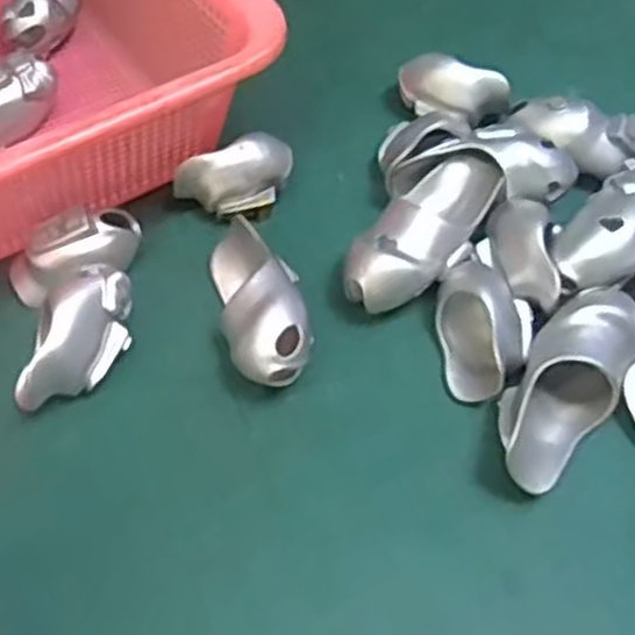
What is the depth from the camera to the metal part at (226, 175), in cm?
42.8
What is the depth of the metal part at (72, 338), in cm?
36.5
